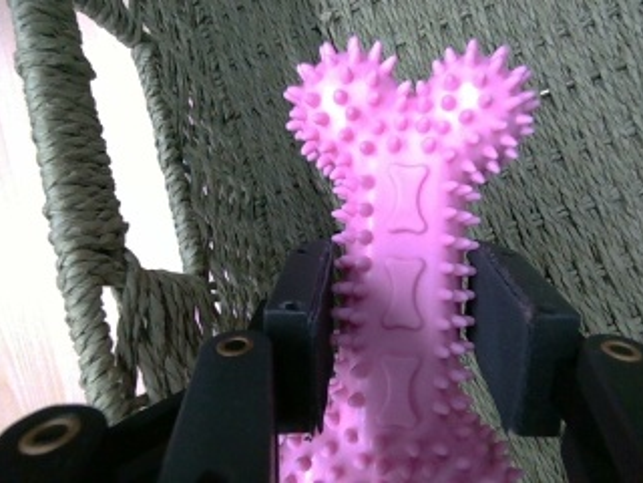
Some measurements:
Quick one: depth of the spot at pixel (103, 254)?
3.9 inches from the camera.
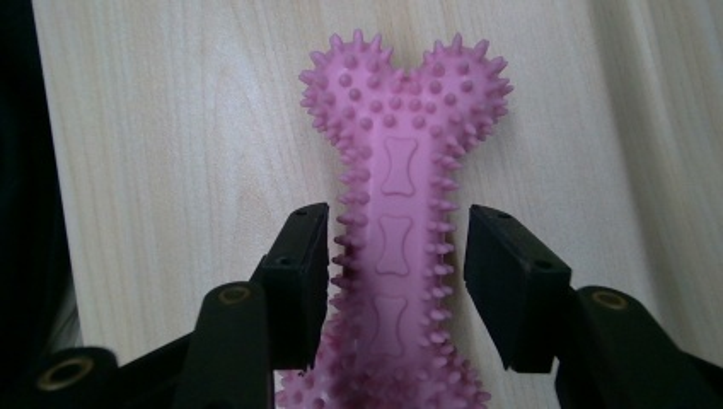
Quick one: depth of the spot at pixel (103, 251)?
5.2 inches from the camera.
